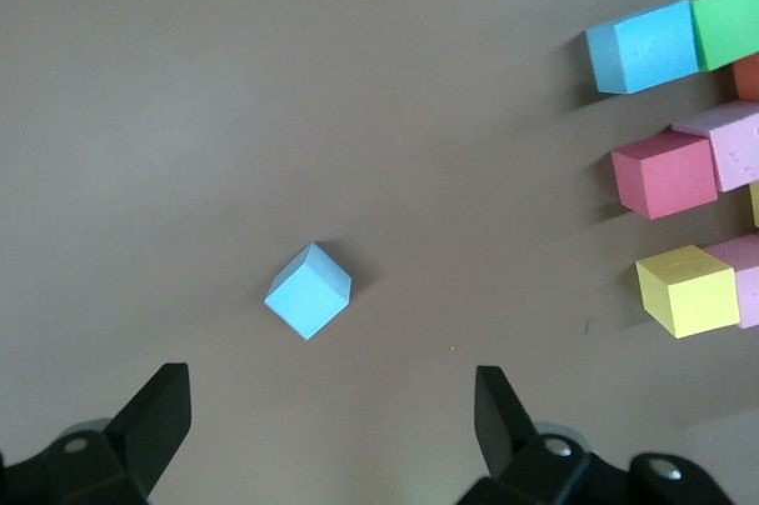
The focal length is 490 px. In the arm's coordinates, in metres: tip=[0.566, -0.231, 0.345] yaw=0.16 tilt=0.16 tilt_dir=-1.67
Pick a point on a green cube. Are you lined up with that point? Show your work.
Green cube: at (724, 10)
Spot straight below the gripper: (367, 187)
Error right in the picture ≈ 0.296 m
Error up in the picture ≈ 0.159 m
Picture right, in the arm's axes = (cos(yaw), sin(yaw)) = (cos(0.16), sin(0.16)) = (0.987, 0.159)
Picture up, in the arm's axes = (-sin(yaw), cos(yaw)) = (-0.159, 0.987)
Move = error right × picture right + error up × picture up = 0.296 × (0.987, 0.159) + 0.159 × (-0.159, 0.987) = (0.267, 0.204) m
Goal = tip + move = (0.566, -0.231) + (0.267, 0.204) = (0.833, -0.027) m
Length of the move = √(0.267² + 0.204²) = 0.336 m
Lined up (within 0.02 m)? 0.336 ≥ 0.02, so no
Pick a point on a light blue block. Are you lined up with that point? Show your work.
Light blue block: at (310, 291)
Spot straight below the gripper: (367, 187)
Error right in the picture ≈ -0.054 m
Error up in the picture ≈ -0.091 m
Picture right, in the arm's axes = (cos(yaw), sin(yaw)) = (cos(0.16), sin(0.16)) = (0.987, 0.159)
Picture up, in the arm's axes = (-sin(yaw), cos(yaw)) = (-0.159, 0.987)
Move = error right × picture right + error up × picture up = -0.054 × (0.987, 0.159) + (-0.091) × (-0.159, 0.987) = (-0.039, -0.098) m
Goal = tip + move = (0.566, -0.231) + (-0.039, -0.098) = (0.527, -0.329) m
Length of the move = √((-0.039)² + (-0.098)²) = 0.105 m
Lined up (within 0.02 m)? 0.105 ≥ 0.02, so no
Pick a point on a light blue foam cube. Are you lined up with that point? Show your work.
Light blue foam cube: at (643, 49)
Spot straight below the gripper: (367, 187)
Error right in the picture ≈ 0.235 m
Error up in the picture ≈ 0.129 m
Picture right, in the arm's axes = (cos(yaw), sin(yaw)) = (cos(0.16), sin(0.16)) = (0.987, 0.159)
Picture up, in the arm's axes = (-sin(yaw), cos(yaw)) = (-0.159, 0.987)
Move = error right × picture right + error up × picture up = 0.235 × (0.987, 0.159) + 0.129 × (-0.159, 0.987) = (0.211, 0.165) m
Goal = tip + move = (0.566, -0.231) + (0.211, 0.165) = (0.777, -0.066) m
Length of the move = √(0.211² + 0.165²) = 0.268 m
Lined up (within 0.02 m)? 0.268 ≥ 0.02, so no
